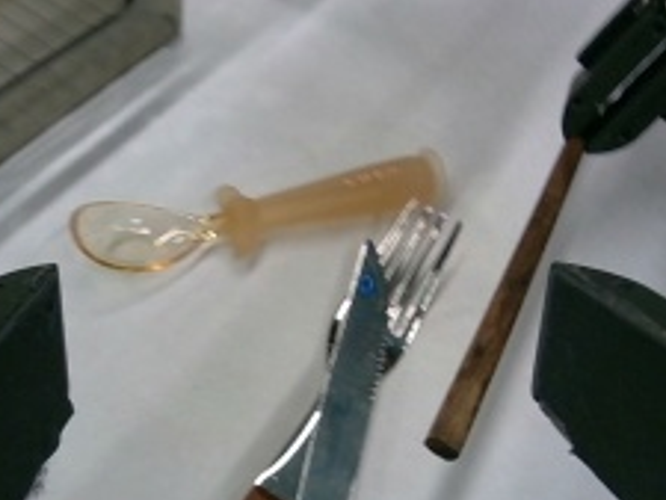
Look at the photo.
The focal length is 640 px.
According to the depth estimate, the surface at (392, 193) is 0.23 m from the camera.
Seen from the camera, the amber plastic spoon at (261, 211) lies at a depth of 0.22 m.
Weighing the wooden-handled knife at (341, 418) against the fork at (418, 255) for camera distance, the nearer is the wooden-handled knife.
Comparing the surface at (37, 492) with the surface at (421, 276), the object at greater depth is the surface at (421, 276).
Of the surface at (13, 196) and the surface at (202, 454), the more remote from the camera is the surface at (13, 196).
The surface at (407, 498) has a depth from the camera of 0.18 m.
